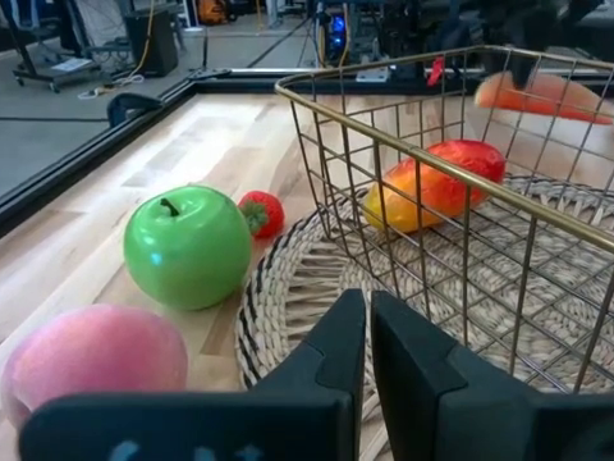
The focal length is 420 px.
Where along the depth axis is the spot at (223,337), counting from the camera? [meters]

I'd estimate 0.239 m.

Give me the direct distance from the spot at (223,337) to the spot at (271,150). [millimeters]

Roughly 276 mm.

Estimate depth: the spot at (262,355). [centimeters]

It's about 21.4 cm away.

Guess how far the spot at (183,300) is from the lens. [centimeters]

24.1 cm.

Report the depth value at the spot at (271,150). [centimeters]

It's 47.0 cm away.

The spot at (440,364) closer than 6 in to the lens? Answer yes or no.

yes

